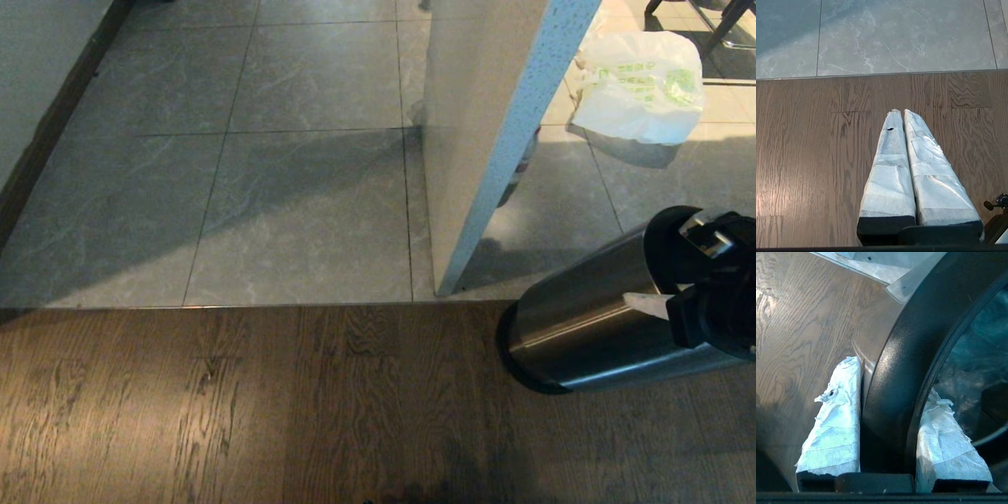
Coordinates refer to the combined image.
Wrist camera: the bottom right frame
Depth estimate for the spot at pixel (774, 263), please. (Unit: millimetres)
541mm
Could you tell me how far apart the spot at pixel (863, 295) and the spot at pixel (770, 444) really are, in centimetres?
48.7cm
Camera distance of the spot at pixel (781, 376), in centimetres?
58.9cm
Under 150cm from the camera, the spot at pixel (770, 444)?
yes
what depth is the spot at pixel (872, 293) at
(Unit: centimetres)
55.0cm
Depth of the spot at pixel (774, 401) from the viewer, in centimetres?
60.2cm
